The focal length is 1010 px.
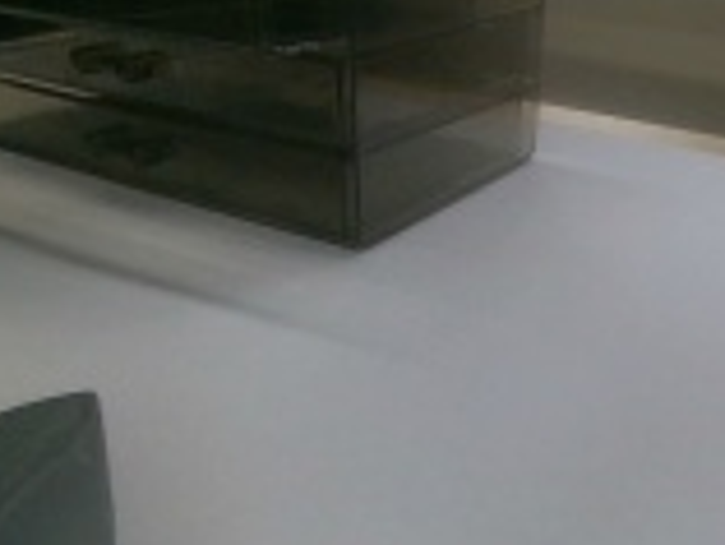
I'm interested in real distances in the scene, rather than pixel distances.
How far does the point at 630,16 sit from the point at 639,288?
1.344 m

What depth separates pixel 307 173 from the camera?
1.215 feet

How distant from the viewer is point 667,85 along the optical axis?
1563 mm

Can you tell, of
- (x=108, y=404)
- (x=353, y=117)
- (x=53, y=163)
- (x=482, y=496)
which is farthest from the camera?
(x=53, y=163)

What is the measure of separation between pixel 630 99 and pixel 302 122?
134.8cm

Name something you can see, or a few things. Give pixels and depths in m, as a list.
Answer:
- drawer box (247, 66): 0.370 m

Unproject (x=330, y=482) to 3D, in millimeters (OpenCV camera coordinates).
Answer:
(-7, 51, 240)

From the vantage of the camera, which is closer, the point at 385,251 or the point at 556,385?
the point at 556,385

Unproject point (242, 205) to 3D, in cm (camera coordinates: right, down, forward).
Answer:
(-4.4, -2.5, 39.7)

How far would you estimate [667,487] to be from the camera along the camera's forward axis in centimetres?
23.1

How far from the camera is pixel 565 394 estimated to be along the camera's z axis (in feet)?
0.895

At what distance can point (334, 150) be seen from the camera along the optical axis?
0.358 metres

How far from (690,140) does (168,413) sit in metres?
0.352

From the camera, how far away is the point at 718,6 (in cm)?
147.9

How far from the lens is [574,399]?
0.269m

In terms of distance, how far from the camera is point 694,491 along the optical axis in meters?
0.229

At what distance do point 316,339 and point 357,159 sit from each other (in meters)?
0.079

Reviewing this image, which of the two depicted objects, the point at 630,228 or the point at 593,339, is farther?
the point at 630,228
